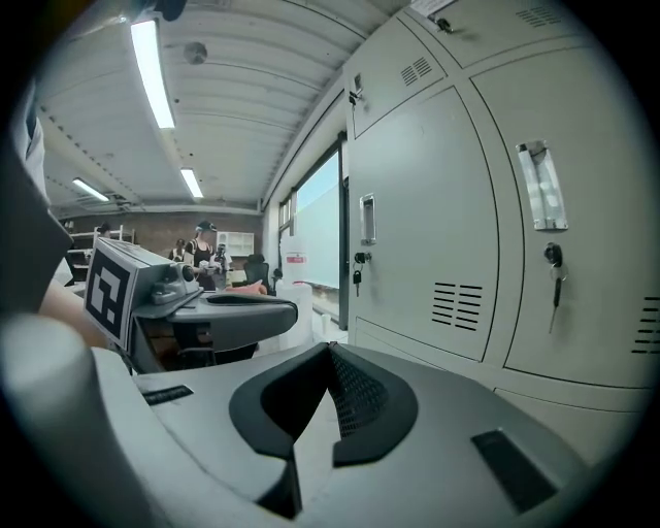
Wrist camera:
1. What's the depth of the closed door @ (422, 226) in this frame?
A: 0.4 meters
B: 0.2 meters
B: 0.2 meters
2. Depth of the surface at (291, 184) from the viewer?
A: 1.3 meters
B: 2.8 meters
B: 2.8 meters
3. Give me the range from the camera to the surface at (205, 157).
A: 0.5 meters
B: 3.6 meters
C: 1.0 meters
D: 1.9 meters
D: 1.9 meters
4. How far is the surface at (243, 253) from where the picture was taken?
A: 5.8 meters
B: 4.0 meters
B: 4.0 meters
